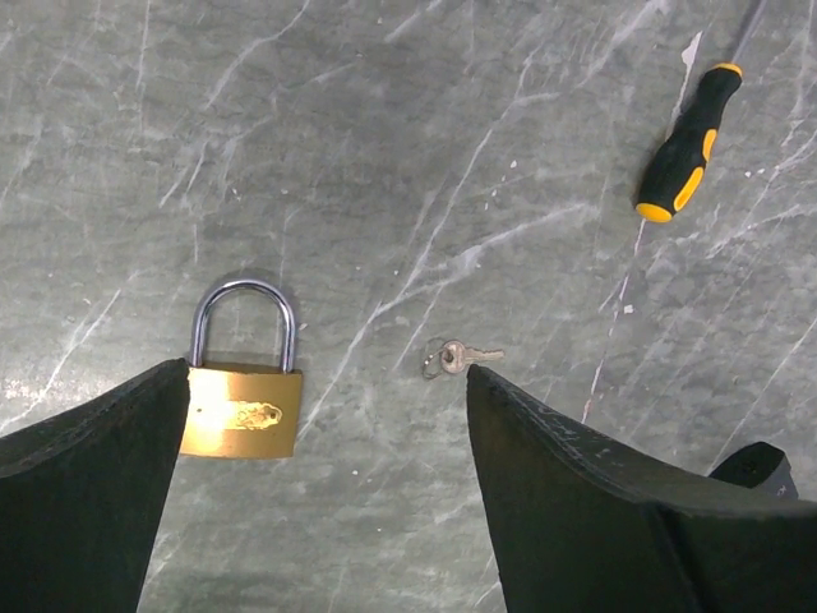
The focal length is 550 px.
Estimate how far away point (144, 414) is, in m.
0.118
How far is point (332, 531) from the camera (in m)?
0.345
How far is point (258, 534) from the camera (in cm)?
33.4
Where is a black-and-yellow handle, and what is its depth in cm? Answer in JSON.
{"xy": [670, 179], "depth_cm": 32.2}
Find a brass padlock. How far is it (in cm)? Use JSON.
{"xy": [247, 395], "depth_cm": 30.0}
